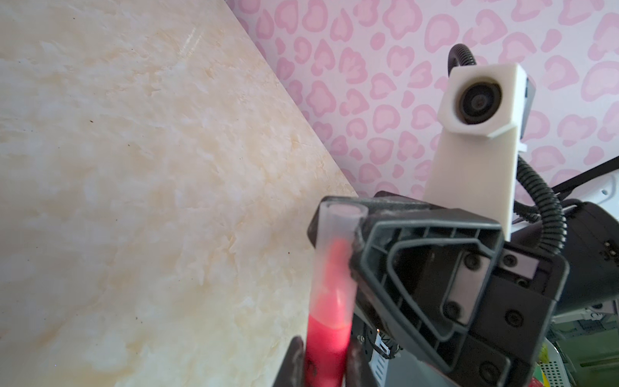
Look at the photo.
is the camera less than 50 cm away from pixel (x=96, y=196)
(yes/no)
yes
Which is the more faraway one, pixel (x=189, y=108) or pixel (x=122, y=354)?
pixel (x=189, y=108)
If you stretched a string from pixel (x=253, y=298) straight to pixel (x=511, y=290), how long would it be?
about 29 cm
What's the depth to pixel (x=225, y=264)?
about 33 cm
Estimate how far from the lens pixel (x=511, y=290) is.
about 11 cm
i need the depth for pixel (x=159, y=184)
about 32 cm
Length of the straight line joining pixel (x=159, y=184) and pixel (x=96, y=196)?
about 6 cm
